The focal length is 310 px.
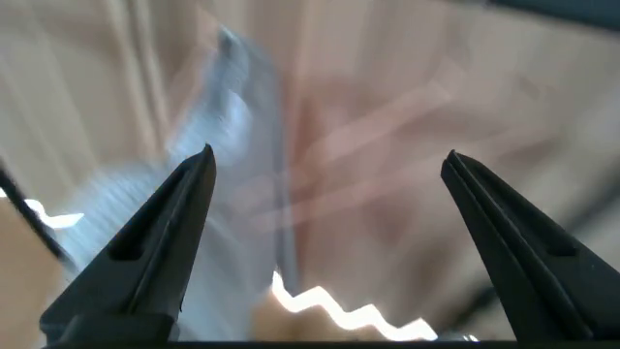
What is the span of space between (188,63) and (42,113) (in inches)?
16.60

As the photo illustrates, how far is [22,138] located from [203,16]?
64.7 cm

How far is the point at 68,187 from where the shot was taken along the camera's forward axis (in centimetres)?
93.4

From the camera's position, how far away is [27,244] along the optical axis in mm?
1025

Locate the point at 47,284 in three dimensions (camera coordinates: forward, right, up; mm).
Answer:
(964, -813, -344)

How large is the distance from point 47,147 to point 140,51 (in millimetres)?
463

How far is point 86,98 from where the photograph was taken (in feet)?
2.091

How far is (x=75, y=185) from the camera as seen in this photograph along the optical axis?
920 millimetres

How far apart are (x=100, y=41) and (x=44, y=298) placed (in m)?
0.851

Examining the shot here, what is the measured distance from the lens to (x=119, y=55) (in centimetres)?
55.7

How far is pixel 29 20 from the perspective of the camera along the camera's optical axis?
52.8 cm

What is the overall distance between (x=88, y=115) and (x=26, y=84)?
0.123 meters

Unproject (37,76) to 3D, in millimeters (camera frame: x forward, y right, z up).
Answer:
(618, -542, 197)

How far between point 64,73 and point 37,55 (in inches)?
1.93

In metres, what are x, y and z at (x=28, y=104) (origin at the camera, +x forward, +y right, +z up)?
(0.675, -0.611, 0.154)

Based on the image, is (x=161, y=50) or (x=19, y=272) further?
(x=19, y=272)

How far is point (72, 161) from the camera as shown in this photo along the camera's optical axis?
0.817 metres

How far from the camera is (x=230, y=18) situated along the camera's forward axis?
47.8 centimetres

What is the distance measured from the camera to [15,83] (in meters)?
0.636
